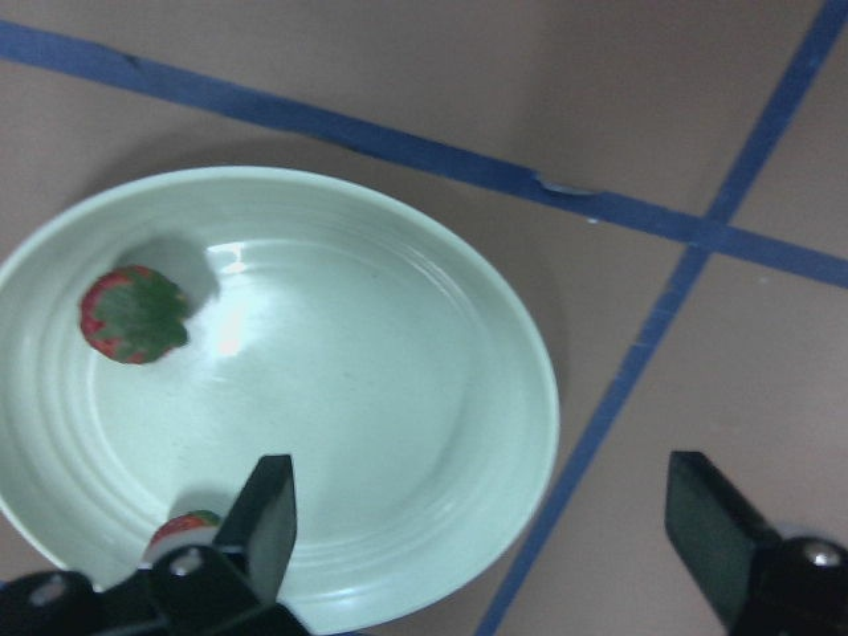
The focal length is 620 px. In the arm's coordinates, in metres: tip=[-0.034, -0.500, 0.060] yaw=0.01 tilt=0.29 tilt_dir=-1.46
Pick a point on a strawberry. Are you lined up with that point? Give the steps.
Strawberry: pixel (134, 310)
Where the gripper would land: (465, 344)
Offset right in the picture ≈ -0.102 m
Offset up in the picture ≈ 0.023 m
Picture right, in the arm's axes = (cos(yaw), sin(yaw)) = (cos(0.01), sin(0.01)) = (1.000, 0.010)
Picture up, in the arm's axes = (-sin(yaw), cos(yaw)) = (-0.010, 1.000)
Move = offset right * picture right + offset up * picture up = -0.102 * (1.000, 0.010) + 0.023 * (-0.010, 1.000) = (-0.102, 0.022) m
Target = tip + move = (-0.034, -0.500) + (-0.102, 0.022) = (-0.136, -0.478) m
Length of the move = sqrt((-0.102)^2 + 0.022^2) = 0.104 m
Lined up (within 0.02 m)? 0.104 >= 0.02, so no
